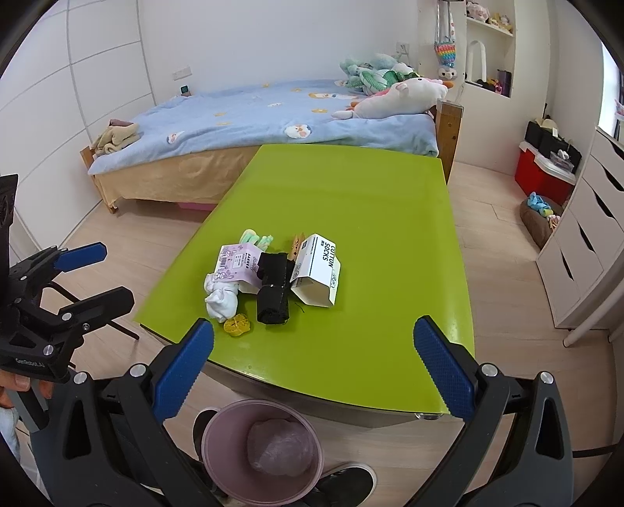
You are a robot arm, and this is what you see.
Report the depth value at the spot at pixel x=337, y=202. 41.7 cm or so.
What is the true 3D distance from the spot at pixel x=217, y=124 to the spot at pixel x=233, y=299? Just about 75.0 cm.
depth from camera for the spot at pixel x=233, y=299 Approximately 26.1 cm.
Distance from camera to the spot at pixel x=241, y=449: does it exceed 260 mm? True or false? True.
